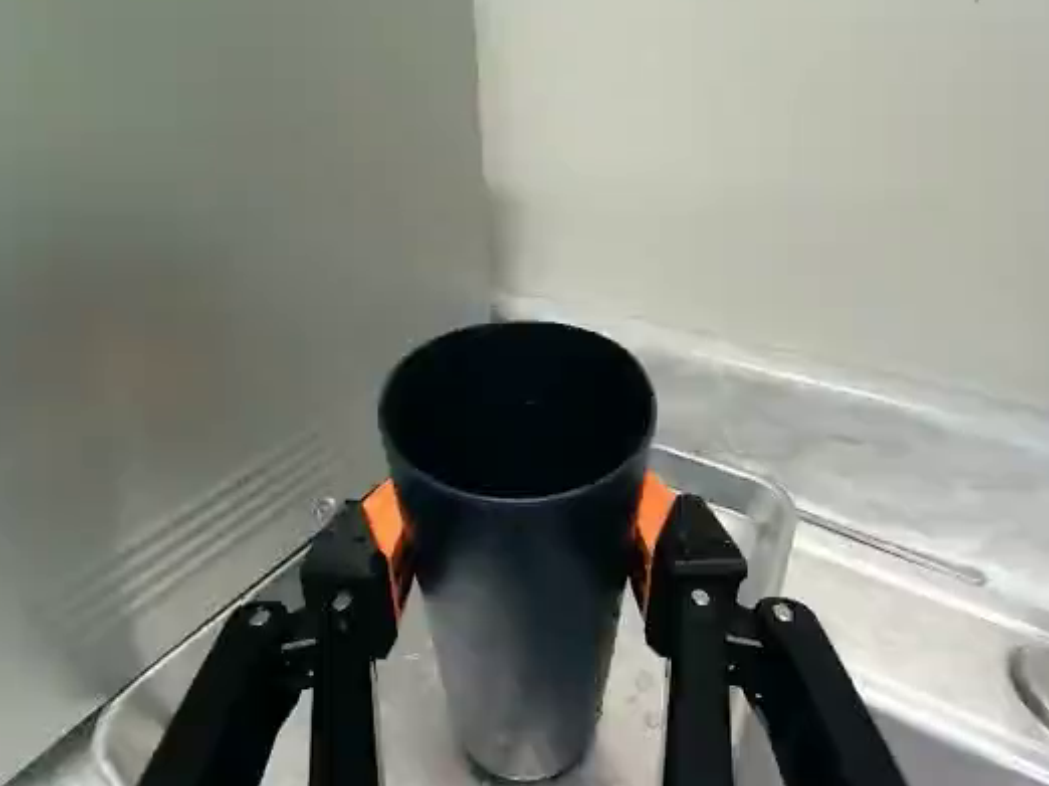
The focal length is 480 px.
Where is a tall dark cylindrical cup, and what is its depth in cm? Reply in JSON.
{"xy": [519, 423], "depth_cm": 17.5}
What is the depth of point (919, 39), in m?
0.230
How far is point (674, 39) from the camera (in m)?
0.286
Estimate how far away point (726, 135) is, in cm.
29.3
